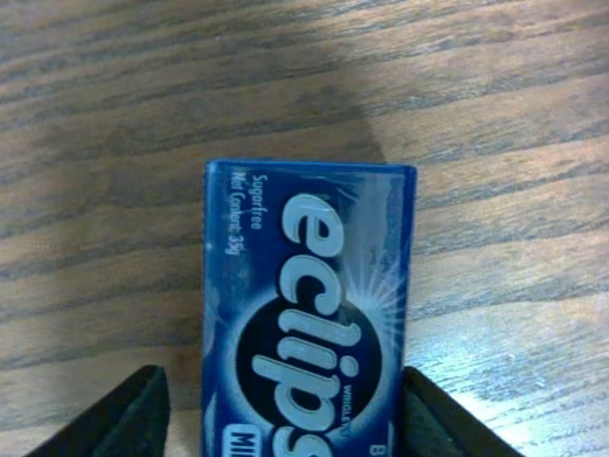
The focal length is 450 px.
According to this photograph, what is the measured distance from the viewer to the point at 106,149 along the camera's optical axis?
9.8 cm

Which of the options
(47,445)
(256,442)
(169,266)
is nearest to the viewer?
(47,445)

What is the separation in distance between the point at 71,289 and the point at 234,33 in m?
0.07

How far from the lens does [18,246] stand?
0.321ft

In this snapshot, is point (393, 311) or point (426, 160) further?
point (426, 160)

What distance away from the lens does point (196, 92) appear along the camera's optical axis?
3.86 inches

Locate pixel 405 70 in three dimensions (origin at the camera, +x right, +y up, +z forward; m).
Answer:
(0.022, 0.035, 0.101)

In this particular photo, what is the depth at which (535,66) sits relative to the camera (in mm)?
102

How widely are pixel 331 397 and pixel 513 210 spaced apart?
0.197 feet

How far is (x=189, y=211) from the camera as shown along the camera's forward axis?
100 millimetres

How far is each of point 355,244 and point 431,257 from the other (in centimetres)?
3.2

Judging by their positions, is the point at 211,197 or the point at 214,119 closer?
the point at 211,197

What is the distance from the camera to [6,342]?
0.325ft

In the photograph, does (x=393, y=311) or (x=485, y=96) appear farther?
(x=485, y=96)

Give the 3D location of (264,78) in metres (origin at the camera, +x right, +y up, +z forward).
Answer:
(-0.009, 0.033, 0.099)

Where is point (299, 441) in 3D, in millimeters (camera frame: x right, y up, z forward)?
(-1, -38, 79)

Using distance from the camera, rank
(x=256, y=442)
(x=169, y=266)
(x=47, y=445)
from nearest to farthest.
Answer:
(x=47, y=445)
(x=256, y=442)
(x=169, y=266)

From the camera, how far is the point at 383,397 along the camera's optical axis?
0.264 ft

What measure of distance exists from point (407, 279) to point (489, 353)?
0.04m

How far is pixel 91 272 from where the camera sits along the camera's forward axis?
3.91 inches

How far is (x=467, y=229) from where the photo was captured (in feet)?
0.34

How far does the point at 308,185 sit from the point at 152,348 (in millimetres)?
56

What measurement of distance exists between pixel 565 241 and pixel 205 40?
0.307 feet
